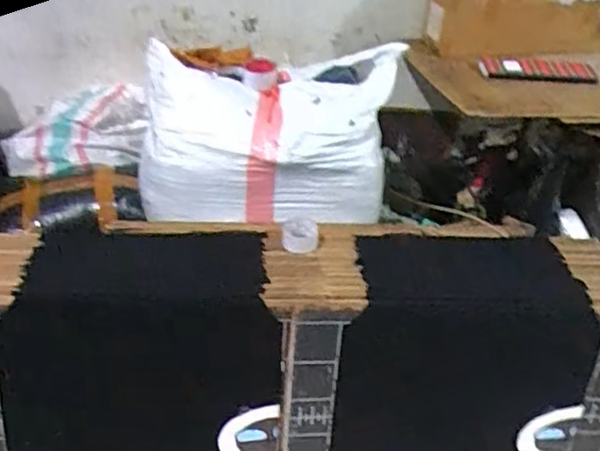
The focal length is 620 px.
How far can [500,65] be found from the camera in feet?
5.899

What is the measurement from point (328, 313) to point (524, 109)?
0.797 metres

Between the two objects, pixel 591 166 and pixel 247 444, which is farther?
pixel 591 166

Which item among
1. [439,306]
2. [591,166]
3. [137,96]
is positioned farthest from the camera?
[591,166]

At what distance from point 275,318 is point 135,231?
42.2cm

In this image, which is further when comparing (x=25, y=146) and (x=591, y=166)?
(x=591, y=166)

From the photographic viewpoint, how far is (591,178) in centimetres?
212.1

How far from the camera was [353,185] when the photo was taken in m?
1.493

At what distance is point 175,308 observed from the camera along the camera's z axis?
53.17 inches

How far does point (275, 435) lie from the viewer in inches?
56.95

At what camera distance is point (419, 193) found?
2.262 meters

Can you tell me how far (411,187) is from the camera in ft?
7.392

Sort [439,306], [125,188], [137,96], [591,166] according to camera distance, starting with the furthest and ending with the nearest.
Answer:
[591,166]
[137,96]
[125,188]
[439,306]

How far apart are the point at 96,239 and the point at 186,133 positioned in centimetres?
36.1

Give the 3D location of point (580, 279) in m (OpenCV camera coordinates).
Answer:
(0.662, 0.127, 1.460)

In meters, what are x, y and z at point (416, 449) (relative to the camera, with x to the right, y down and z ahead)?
(0.284, 0.545, 1.508)

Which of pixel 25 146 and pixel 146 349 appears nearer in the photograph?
pixel 146 349

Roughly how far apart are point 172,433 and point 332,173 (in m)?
0.710

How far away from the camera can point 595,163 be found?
6.709ft

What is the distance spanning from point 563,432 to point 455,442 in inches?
10.82

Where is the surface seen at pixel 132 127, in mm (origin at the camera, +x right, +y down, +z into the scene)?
(-515, -301, 1909)

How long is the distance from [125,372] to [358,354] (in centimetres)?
52.1

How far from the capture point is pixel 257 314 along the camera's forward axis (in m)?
1.325
